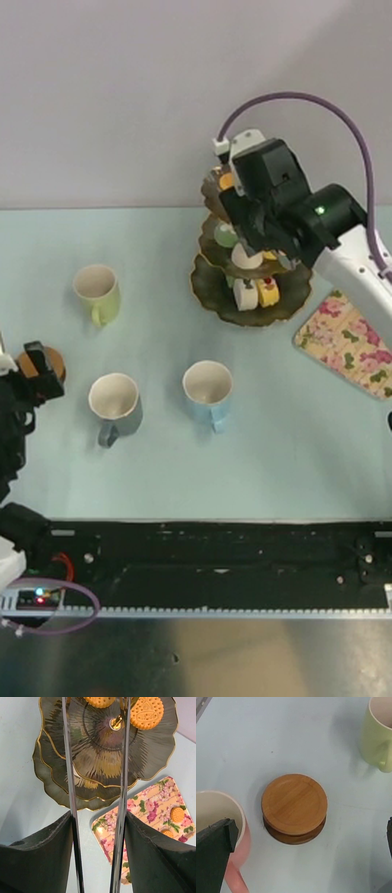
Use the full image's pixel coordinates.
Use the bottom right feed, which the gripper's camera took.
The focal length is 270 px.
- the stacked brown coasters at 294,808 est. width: 8.7 cm.
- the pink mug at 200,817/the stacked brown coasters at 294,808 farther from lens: The stacked brown coasters.
